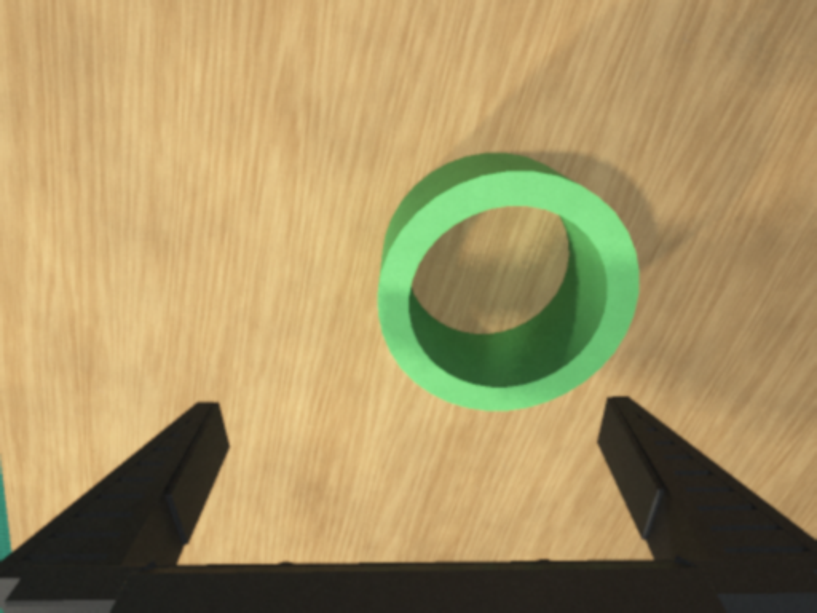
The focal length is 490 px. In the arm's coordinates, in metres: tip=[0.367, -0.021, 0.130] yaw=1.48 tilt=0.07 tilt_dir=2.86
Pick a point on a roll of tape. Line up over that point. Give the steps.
Roll of tape: pixel (535, 344)
Spot straight below the gripper: (408, 291)
Gap right in the image ≈ 0.059 m
Gap up in the image ≈ -0.039 m
Image right, in the arm's axes = (cos(yaw), sin(yaw)) = (cos(1.48), sin(1.48)) = (0.091, 0.996)
Image up, in the arm's axes = (-sin(yaw), cos(yaw)) = (-0.996, 0.091)
Move = gap right × image right + gap up × image up = 0.059 × (0.091, 0.996) + (-0.039) × (-0.996, 0.091) = (0.044, 0.055) m
Target = tip + move = (0.367, -0.021) + (0.044, 0.055) = (0.411, 0.034) m
Distance to move = √(0.044² + 0.055²) = 0.070 m
Lined up already (within 0.02 m)? 0.070 ≥ 0.02, so no
